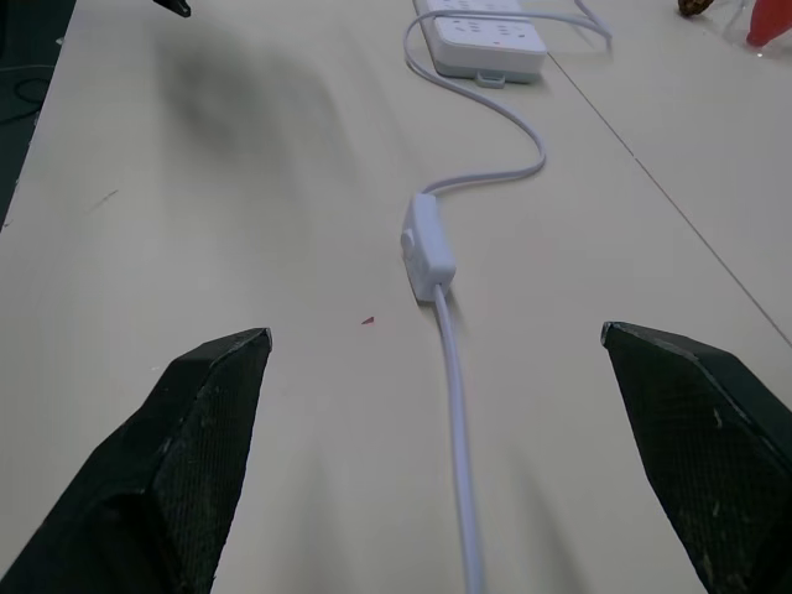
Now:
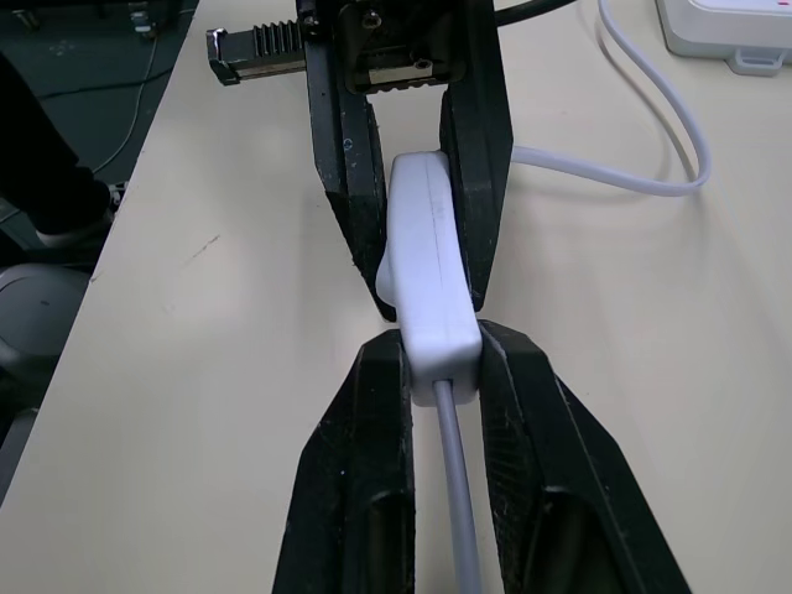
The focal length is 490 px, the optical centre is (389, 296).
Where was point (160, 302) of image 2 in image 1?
[72, 235]
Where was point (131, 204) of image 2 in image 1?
[33, 173]
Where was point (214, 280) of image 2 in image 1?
[117, 218]
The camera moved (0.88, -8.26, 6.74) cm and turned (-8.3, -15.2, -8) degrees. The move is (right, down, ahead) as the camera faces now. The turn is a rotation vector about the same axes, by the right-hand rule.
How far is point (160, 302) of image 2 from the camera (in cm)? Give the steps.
Same point in image 1: (72, 235)
Lens distortion: small
With the camera's turn undone = (72, 235) rotated by (8.3, 15.2, 8) degrees = (240, 141)
Parallax in y = 141 - 302 = -161 px
Pixels from centre = 141 - 296 = -155 px
Depth = (focal length · move down - pixels from centre · move ahead) / parallax = (490 · (-8.26) - (-155) · 6.74) / (-161) = (-4047.4 - (-1044.7)) / (-161) = -3002.7 / (-161) = 18.7 cm
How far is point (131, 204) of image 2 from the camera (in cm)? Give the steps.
Same point in image 1: (33, 173)
Lens distortion: small
With the camera's turn undone = (33, 173) rotated by (8.3, 15.2, 8) degrees = (213, 80)
Parallax in y = 80 - 204 = -124 px
Pixels from centre = 80 - 296 = -216 px
Depth = (focal length · move down - pixels from centre · move ahead) / parallax = (490 · (-8.26) - (-216) · 6.74) / (-124) = (-4047.4 - (-1455.84)) / (-124) = -2591.56 / (-124) = 20.9 cm
